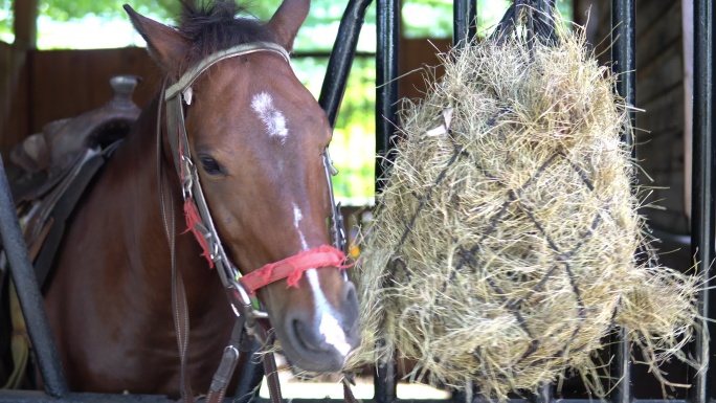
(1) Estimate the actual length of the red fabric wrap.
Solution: 0.18 m
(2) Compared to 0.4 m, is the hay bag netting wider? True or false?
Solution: True
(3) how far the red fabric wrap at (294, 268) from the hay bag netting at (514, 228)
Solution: 0.38 m
